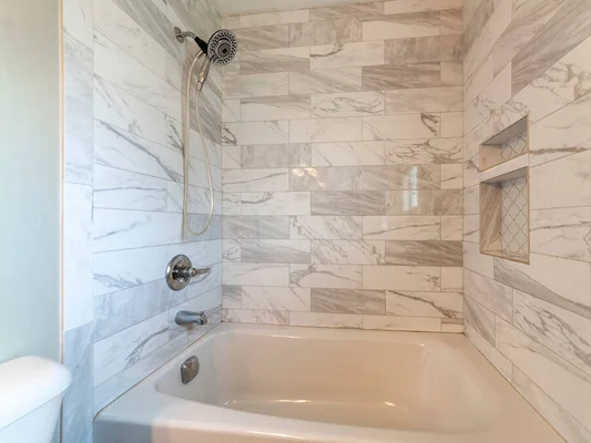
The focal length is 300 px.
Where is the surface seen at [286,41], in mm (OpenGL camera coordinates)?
(-48, 1059, -1745)

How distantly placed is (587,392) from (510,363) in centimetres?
40

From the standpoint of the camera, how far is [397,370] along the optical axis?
151 centimetres

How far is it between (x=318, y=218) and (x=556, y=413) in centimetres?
122

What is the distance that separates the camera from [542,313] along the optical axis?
33.7 inches

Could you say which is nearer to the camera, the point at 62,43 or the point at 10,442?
the point at 10,442

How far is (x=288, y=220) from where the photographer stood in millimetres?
1741

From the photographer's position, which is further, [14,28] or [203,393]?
[203,393]

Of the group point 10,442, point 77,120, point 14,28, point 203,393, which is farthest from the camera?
point 203,393

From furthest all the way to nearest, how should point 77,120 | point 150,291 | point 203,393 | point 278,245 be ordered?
point 278,245, point 203,393, point 150,291, point 77,120

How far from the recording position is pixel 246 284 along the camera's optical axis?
1.79 metres

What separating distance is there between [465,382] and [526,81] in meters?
1.13

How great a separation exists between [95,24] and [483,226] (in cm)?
167

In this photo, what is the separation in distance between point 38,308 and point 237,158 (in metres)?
1.24

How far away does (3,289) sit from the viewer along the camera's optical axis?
0.70 meters

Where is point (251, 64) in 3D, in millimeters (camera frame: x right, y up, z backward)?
(-262, 944, -1796)

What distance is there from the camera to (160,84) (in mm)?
1273

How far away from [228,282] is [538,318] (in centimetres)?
149

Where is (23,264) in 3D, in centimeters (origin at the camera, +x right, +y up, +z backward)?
(-64, -10, -74)

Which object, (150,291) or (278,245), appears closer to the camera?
(150,291)

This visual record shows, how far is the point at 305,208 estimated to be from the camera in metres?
1.72

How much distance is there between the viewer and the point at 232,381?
161cm

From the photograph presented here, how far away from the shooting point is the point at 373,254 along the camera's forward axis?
1.64 meters
